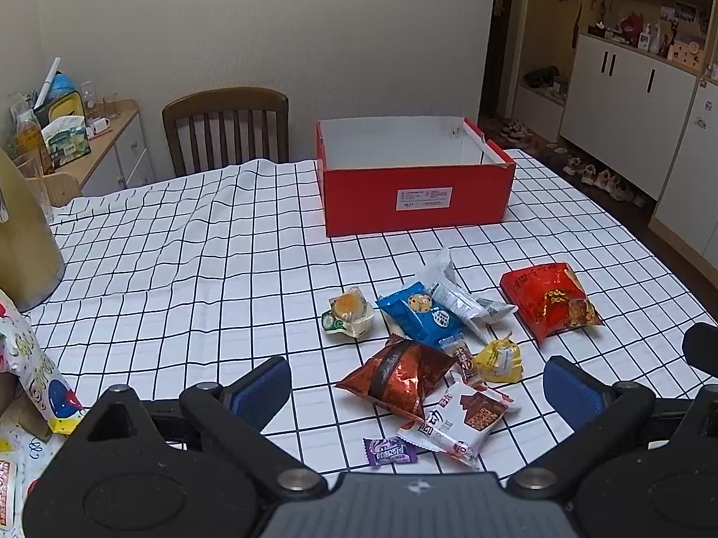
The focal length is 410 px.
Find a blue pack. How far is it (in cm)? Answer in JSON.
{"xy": [411, 307], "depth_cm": 42.0}
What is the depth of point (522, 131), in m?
2.971
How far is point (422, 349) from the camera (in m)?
0.370
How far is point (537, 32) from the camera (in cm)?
281.0
